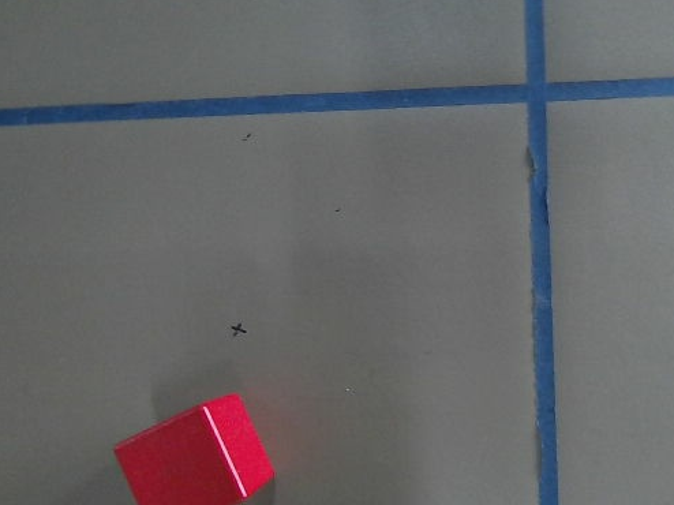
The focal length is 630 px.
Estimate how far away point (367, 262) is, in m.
0.339
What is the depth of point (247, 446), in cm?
31.9
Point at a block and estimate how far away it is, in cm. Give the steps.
Location: (199, 462)
Endpoints: (133, 494), (256, 436)
Apparent span = √((256 − 133)² + (494 − 436)²) = 136 px
True span ≈ 6.4 cm
Depth = focal length × true span ÷ apparent span = 630 × 6.4 ÷ 136 = 29.6 cm
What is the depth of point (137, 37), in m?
0.351
